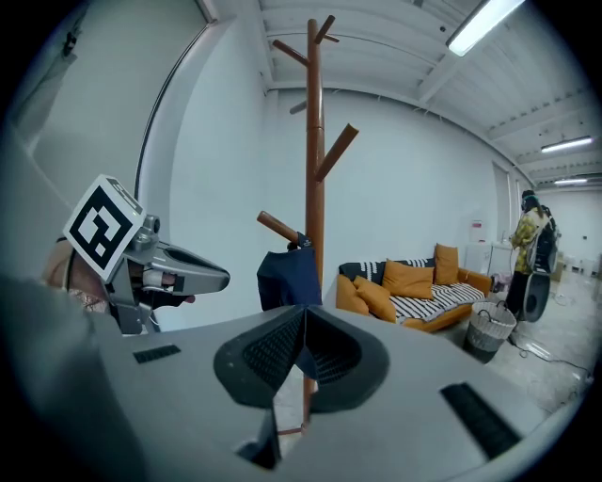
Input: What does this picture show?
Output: It shows a wrist-level view of grippers near a wooden coat stand holding a dark blue item, with a sofa and a person in the background.
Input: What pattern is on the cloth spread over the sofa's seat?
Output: It has black and white stripes.
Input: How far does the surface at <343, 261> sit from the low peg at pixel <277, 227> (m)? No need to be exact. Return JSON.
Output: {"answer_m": 1.4}
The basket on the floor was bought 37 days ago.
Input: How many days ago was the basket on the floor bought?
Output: 37 days ago
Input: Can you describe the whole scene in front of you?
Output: A brown wooden coat stand with angled pegs rises in the middle of a white-walled room, with a dark blue cloth item hanging on it. To the left is a hand-held gripper with a black and white square marker, and to the right are an orange sofa with cushions, a basket and a person standing. My own gripper fills the bottom of the view.
